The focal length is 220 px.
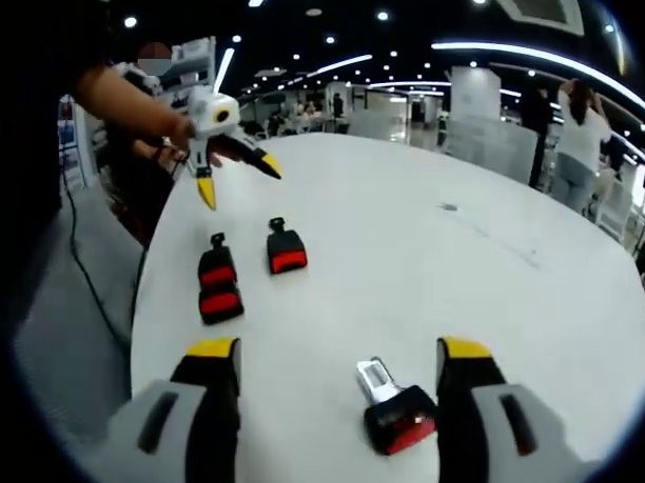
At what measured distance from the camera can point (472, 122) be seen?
911 mm

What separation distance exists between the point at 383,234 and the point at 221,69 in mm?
5351

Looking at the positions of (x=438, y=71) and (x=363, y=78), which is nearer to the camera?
(x=438, y=71)

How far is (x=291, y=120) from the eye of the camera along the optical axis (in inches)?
195.61

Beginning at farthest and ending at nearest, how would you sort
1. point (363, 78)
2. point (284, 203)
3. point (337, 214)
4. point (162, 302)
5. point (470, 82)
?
point (363, 78), point (470, 82), point (284, 203), point (337, 214), point (162, 302)

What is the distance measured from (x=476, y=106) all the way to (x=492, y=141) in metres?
3.849

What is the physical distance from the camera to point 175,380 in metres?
0.083

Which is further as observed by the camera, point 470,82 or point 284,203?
point 470,82

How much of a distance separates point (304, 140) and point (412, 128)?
469.8cm

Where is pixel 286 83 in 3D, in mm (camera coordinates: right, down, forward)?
(-1049, -4412, 5011)

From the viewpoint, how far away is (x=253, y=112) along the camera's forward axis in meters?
4.932

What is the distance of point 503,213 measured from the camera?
412mm

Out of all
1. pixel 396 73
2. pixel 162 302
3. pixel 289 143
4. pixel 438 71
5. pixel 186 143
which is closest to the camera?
pixel 162 302

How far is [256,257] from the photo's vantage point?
12.78 inches

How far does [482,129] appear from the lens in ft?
2.857

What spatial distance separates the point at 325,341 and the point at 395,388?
0.084m

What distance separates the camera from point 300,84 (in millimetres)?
5072

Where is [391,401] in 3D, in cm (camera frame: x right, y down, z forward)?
(4.7, 11.2, 12.0)

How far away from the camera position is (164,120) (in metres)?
0.277

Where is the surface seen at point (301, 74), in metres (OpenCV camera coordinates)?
(-0.602, -4.602, 4.823)

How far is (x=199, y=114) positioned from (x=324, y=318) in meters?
0.332

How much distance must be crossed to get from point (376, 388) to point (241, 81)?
255.44 inches

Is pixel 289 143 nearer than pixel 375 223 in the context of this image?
No
